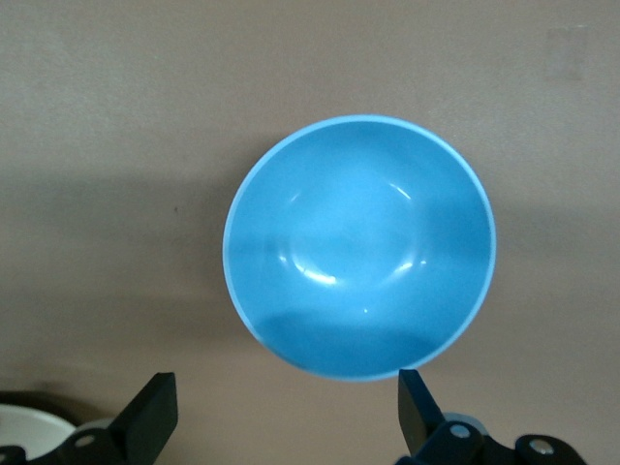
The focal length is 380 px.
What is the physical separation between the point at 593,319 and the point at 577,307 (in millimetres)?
15

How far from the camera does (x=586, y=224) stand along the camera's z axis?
0.243 meters

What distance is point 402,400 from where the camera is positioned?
0.141 metres

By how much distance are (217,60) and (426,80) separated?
124 mm

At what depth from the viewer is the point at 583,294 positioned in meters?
0.252

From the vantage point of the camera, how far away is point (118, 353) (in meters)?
0.248

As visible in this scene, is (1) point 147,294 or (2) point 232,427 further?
(2) point 232,427

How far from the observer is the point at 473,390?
0.263 metres

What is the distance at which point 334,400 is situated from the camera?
0.857 ft

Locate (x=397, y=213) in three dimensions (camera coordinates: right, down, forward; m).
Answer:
(0.051, -0.014, 0.228)

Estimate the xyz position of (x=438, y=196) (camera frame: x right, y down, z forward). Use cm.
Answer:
(6.9, -2.2, 20.5)

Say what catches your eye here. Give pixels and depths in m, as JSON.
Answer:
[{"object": "blue bowl", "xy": [360, 248], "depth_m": 0.235}]

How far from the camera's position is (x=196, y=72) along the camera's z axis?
0.218 metres

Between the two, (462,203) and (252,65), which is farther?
(252,65)

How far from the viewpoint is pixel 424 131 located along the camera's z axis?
0.174m

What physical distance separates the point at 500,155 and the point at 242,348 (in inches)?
8.17

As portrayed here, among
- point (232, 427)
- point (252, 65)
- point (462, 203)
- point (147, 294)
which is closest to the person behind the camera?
point (462, 203)

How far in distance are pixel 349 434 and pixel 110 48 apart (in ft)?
0.956
